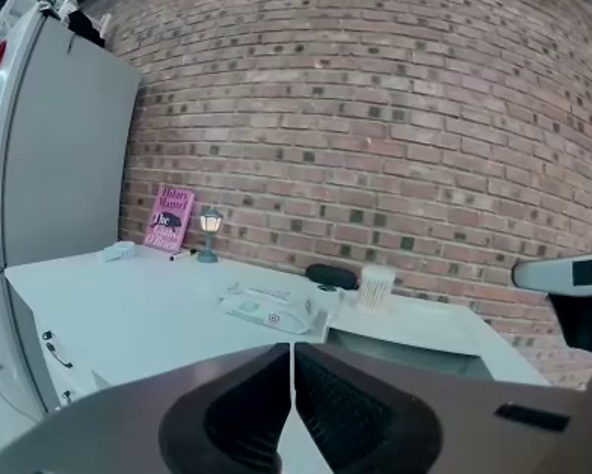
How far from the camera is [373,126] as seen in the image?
0.678 metres

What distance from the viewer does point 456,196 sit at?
0.647 metres

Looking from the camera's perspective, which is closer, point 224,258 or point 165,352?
point 165,352

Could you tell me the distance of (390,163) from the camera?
68.2cm

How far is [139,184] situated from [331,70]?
92.1 centimetres

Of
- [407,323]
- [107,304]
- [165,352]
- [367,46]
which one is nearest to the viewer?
[165,352]

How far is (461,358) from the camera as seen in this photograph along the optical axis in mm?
274

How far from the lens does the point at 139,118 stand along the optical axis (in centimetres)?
86.5

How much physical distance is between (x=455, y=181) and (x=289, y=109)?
23.80 inches

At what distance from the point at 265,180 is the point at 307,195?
0.518 feet

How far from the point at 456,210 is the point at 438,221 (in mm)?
72

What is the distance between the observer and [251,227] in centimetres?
79.9

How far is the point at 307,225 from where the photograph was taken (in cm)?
75.7

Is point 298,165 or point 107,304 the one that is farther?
point 298,165

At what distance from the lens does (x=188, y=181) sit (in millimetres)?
836

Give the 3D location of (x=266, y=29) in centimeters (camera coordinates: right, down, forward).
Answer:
(-11.1, -81.8, 70.7)

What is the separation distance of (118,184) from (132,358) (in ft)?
2.877

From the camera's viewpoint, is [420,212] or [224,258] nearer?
[420,212]

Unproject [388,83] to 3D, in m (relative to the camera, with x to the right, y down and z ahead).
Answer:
(0.313, -0.513, 0.651)

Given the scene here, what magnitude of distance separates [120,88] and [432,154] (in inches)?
47.47

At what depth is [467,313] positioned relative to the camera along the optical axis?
594 mm

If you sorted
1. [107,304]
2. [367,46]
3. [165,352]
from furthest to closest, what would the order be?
[367,46] → [107,304] → [165,352]

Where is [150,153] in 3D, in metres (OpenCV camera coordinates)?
(-0.639, -0.370, 0.866)
